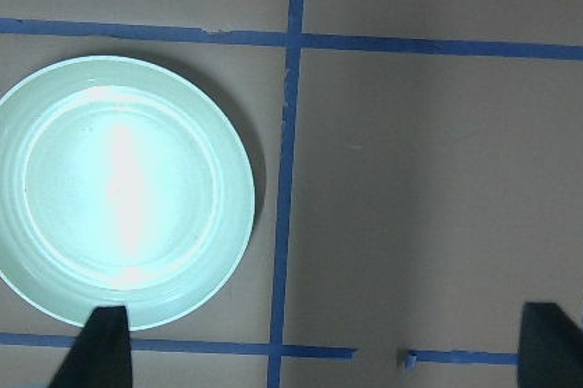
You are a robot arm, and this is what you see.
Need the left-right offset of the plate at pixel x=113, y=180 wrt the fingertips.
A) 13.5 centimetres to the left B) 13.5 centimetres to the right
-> A) 13.5 centimetres to the left
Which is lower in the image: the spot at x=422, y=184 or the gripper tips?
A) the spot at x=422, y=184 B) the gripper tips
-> B) the gripper tips
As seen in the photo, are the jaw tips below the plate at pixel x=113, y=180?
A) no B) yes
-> B) yes
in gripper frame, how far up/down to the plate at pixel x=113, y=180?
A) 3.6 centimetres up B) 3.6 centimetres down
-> B) 3.6 centimetres down
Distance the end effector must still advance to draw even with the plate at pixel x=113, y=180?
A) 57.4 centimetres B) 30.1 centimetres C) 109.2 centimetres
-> B) 30.1 centimetres
